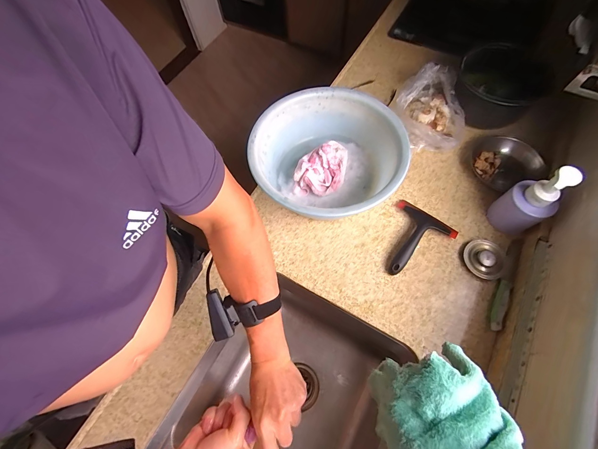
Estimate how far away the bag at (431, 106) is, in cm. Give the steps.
Edges: (429, 62), (429, 150)
Actual size ≈ 21.8 cm
Size in pixels = 150 − 62 = 88 px
Focal length ≈ 280 px
Depth = focal length × actual size ÷ size in pixels = 280 × 21.8 ÷ 88 = 69.4 cm
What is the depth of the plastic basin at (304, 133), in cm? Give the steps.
Edges: (246, 152), (411, 152)
Actual size ≈ 37.2 cm
Size in pixels = 411 − 246 = 165 px
Depth = focal length × actual size ÷ size in pixels = 280 × 37.2 ÷ 165 = 63.1 cm
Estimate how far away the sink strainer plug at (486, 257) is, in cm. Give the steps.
Edges: (462, 259), (505, 259)
Actual size ≈ 8.9 cm
Size in pixels = 505 − 462 = 43 px
Depth = focal length × actual size ÷ size in pixels = 280 × 8.9 ÷ 43 = 58.0 cm
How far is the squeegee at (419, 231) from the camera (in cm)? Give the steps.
Edges: (399, 200), (399, 272)
Actual size ≈ 15.5 cm
Size in pixels = 272 − 200 = 72 px
Depth = focal length × actual size ÷ size in pixels = 280 × 15.5 ÷ 72 = 60.3 cm
